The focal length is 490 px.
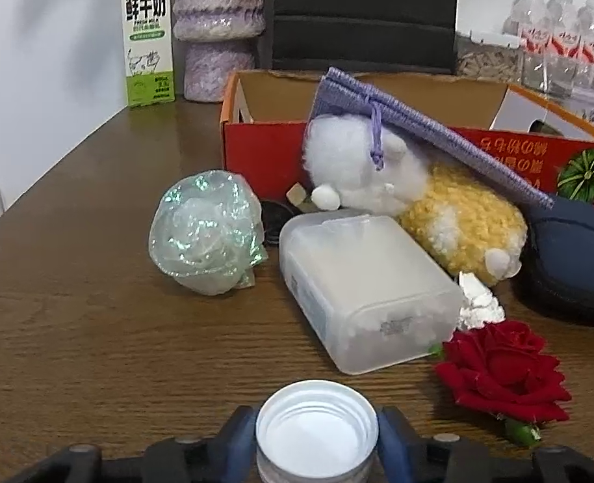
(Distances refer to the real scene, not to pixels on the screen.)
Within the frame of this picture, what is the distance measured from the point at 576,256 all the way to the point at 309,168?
165mm

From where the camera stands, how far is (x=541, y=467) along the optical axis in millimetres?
81

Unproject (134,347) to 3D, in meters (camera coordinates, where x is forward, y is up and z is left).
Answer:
(0.234, -0.052, 0.083)

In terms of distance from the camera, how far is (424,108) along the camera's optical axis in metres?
0.551

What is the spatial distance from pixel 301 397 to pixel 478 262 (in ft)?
0.447

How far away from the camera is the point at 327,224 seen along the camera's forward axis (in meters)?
0.252

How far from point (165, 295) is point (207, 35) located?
0.483m

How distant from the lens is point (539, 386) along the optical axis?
0.175 metres

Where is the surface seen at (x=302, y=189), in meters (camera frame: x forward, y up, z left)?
(0.332, 0.036, -0.004)

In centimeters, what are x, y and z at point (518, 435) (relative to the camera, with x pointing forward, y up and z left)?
(17.4, -7.9, -9.2)

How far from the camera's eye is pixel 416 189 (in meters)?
0.261

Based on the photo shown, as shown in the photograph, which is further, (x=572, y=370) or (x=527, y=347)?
(x=572, y=370)

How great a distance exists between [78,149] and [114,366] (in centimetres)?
39.5

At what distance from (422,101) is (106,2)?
0.559 metres

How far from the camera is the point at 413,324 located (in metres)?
0.210

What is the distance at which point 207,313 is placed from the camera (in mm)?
258

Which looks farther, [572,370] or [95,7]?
[95,7]

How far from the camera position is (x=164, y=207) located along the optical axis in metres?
0.252

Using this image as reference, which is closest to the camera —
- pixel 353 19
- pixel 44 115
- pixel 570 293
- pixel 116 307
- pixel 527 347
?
pixel 527 347

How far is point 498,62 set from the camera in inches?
25.62

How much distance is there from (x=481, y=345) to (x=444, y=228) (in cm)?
8.1

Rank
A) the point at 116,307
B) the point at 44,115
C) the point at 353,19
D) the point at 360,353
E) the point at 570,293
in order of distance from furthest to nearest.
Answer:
1. the point at 44,115
2. the point at 353,19
3. the point at 116,307
4. the point at 570,293
5. the point at 360,353

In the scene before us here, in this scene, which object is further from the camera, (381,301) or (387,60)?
(387,60)
